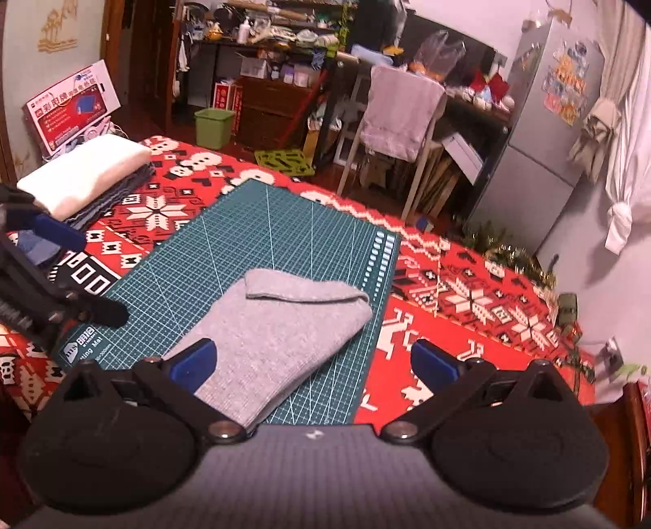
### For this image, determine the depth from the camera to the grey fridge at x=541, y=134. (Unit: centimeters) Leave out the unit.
112.4

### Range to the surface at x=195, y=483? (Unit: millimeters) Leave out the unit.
38

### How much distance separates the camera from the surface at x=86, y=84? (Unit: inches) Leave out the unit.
41.6

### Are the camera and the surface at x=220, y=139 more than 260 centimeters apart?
No.

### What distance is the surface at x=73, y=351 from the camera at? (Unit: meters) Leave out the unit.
0.228

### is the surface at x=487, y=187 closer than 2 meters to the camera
Yes.

